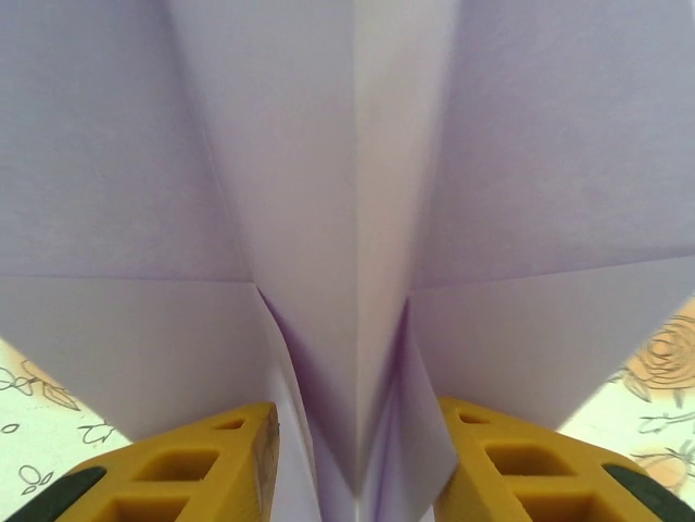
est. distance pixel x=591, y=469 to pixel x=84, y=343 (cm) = 10.1
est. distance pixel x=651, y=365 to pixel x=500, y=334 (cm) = 4.6
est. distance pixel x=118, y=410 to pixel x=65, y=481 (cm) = 3.8
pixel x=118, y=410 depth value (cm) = 9.8
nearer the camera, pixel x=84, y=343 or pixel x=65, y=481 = pixel x=65, y=481
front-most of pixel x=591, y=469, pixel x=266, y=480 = pixel x=591, y=469
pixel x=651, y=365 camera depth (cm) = 10.8
